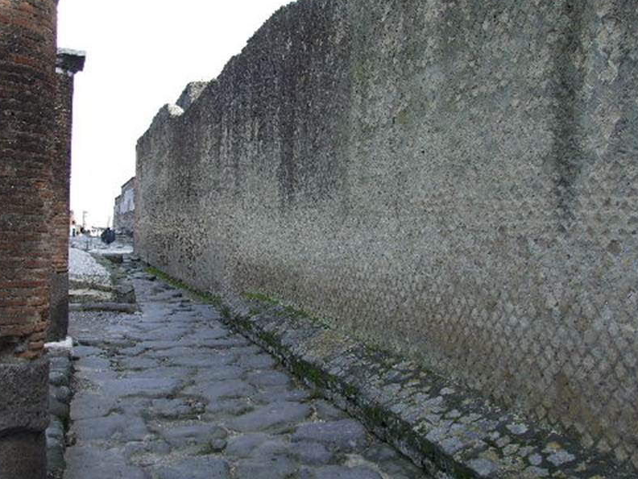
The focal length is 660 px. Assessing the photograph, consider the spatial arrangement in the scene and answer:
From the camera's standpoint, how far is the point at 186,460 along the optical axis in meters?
3.52

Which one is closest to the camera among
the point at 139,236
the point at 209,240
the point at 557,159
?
the point at 557,159

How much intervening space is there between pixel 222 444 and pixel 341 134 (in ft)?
9.71

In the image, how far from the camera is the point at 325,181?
608cm

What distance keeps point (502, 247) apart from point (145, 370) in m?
3.28

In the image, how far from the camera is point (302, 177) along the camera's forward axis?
6.64 meters

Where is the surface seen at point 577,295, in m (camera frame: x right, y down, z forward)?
(1.17, 0.25, 3.04)

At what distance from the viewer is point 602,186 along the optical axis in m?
2.91

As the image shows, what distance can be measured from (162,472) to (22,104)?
6.29 ft

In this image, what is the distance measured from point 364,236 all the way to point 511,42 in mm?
2082

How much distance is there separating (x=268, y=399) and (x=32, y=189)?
2701 millimetres

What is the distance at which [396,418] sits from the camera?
12.5 feet

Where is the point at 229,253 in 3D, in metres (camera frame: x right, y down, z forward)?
(-1.26, 0.20, 9.28)

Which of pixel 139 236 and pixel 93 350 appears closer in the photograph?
pixel 93 350

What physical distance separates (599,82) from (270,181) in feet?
16.4

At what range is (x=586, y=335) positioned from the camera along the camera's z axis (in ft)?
9.74

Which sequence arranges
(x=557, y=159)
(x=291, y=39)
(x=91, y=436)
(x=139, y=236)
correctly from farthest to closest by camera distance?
(x=139, y=236)
(x=291, y=39)
(x=91, y=436)
(x=557, y=159)

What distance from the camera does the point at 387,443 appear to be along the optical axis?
12.7ft

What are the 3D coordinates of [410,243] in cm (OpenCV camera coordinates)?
(62, 3, 455)

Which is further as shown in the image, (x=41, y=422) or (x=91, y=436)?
(x=91, y=436)

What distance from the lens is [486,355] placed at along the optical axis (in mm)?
3645

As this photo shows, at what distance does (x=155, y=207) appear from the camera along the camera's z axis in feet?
51.1

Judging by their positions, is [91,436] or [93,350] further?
[93,350]
